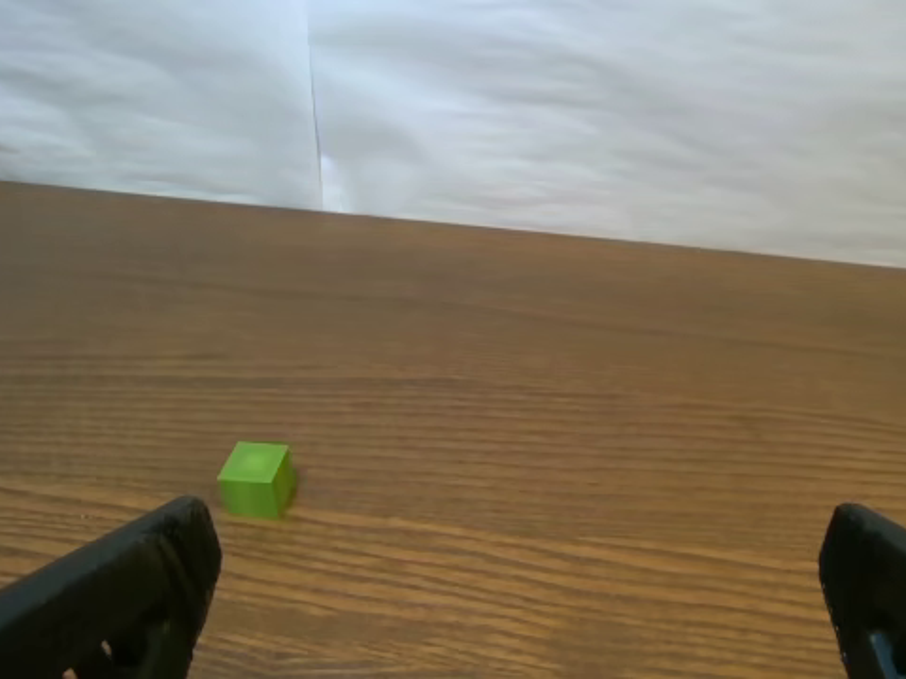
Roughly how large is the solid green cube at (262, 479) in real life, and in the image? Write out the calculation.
Actual size ~ 3.5 cm
Opposite edges: (219, 477), (295, 482)
Apparent size = sqrt((295 - 219)**2 + (482 - 477)**2) = 76 px
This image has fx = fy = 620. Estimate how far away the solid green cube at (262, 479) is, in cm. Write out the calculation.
Depth = focal length * actual size / apparent size = 620 * 3.5 / 76 = 28.6 cm
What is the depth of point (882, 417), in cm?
41.7
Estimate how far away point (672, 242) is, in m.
0.639
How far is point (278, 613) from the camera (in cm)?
26.3
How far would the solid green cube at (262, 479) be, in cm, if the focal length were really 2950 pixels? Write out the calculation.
Depth = focal length * actual size / apparent size = 2950 * 3.5 / 76 = 135.9 cm
